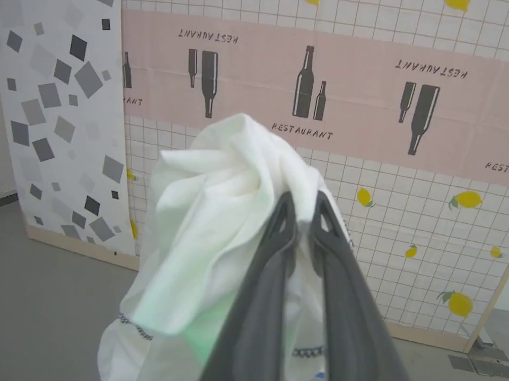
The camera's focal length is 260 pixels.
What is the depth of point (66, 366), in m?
0.665
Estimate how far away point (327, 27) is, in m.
0.636
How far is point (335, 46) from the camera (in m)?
0.647
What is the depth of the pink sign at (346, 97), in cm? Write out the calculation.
Physical span: about 29.2 cm
Edges: (336, 152), (358, 38)
Span in the image = sqrt((358 - 336)^2 + (152 - 38)^2) = 116 px
Depth = focal length * physical span / span in the image = 260 * 29.2 / 116 = 65.4 cm
